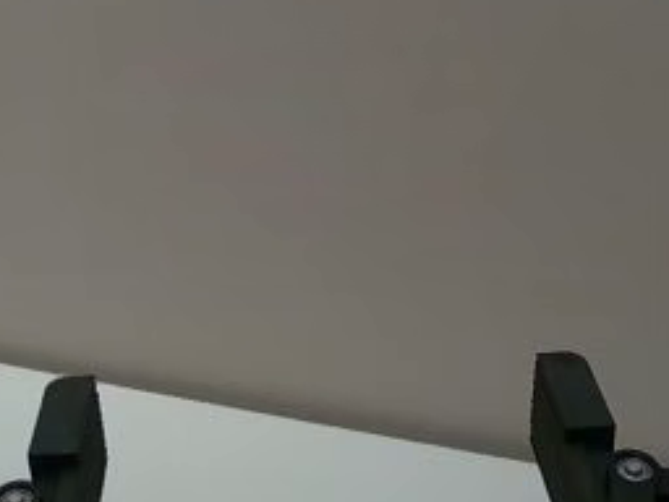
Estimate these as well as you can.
> Distance of pixel column 286, row 427 from the lens?
17.8 inches
> Are the camera and pixel column 77, row 220 less than 8.7 inches apart? True or false?
false
> So how far away from us is pixel column 131, row 309 in this picture?
18.4 inches
> How far apart are pixel column 346, row 189 and pixel column 667, row 322 in real space, point to point?
5.4 inches
> What depth does the camera see pixel column 667, row 322 at?
16.4 inches
> Given 35 inches, is pixel column 623, row 215 nearer the camera than that? True or false?
true
> Estimate the distance between the camera and pixel column 346, row 189.
16.4 inches
> i need the depth for pixel column 343, row 189
16.4 inches
